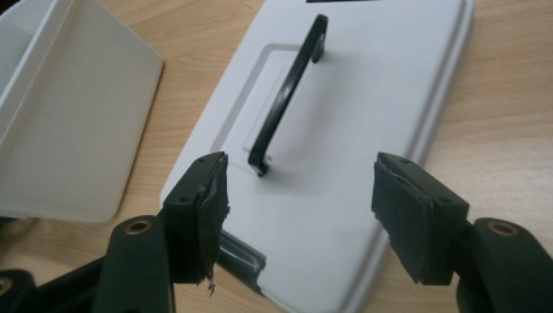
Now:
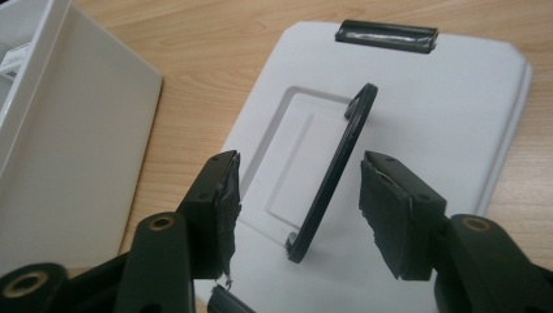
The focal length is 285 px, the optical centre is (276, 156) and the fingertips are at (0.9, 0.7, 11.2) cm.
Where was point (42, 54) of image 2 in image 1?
[51, 29]
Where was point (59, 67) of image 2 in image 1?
[66, 42]
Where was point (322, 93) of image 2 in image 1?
[293, 45]
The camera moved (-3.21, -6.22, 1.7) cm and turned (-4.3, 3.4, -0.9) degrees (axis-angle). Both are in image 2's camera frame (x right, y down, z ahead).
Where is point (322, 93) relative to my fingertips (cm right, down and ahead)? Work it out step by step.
Same point in image 1: (293, 45)
Lens distortion: small
Without the rotation = (293, 45) rotated by (4.3, -3.4, 0.9) degrees = (278, 20)
Shift in y = 20 − 93 = -73 px
Pixels from centre = 20 − 156 = -136 px
Depth = (focal length × move down − pixels from centre × move ahead) / shift = (285 × (-6.22) − (-136) × 1.7) / (-73) = (-1772.7 − (-231.2)) / (-73) = -1541.5 / (-73) = 21.1 cm
Right of the camera = (x − centre x) × depth / focal length = (322 − 276) × 21.1 / 285 = 3.4 cm
Down from the camera = (y − centre y) × depth / focal length = (93 − 156) × 21.1 / 285 = -4.7 cm
Offset = (right, down, depth) − fingertips = (3.4, -4.7, 21.1) − (0.9, 0.7, 11.2) = (2.5, -5.4, 9.9) cm
Between the fingers? no
